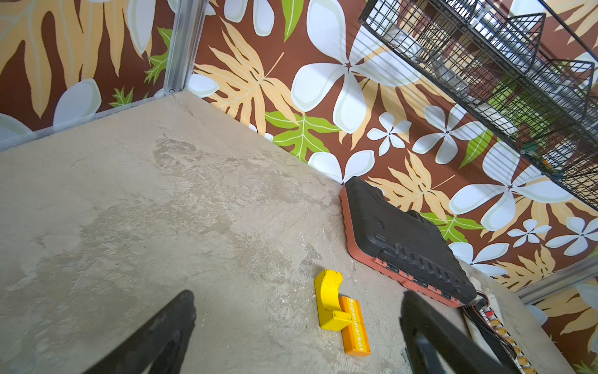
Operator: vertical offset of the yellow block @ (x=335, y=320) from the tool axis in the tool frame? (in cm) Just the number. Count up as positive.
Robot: -14.6
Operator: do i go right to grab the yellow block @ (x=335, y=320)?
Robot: Yes.
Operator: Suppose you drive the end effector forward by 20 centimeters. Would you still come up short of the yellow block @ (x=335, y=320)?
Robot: No.
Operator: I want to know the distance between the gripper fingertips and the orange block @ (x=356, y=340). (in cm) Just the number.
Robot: 20.3
